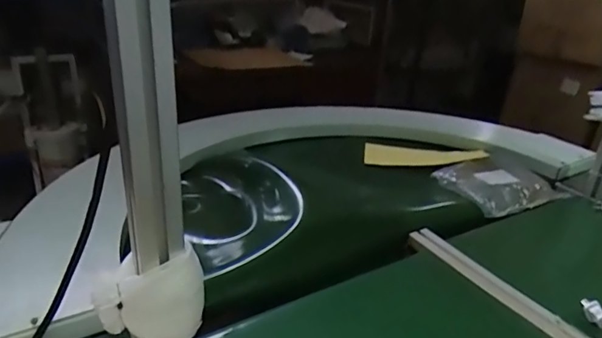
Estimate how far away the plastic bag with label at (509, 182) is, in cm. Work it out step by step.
Opposite edges: (431, 174), (569, 195)
Physical span ≈ 27.7 cm
Span in the image = √((569 - 431)² + (195 - 174)²) = 140 px
Focal length ≈ 470 px
Depth = focal length × physical span / span in the image = 470 × 27.7 / 140 = 93.0 cm
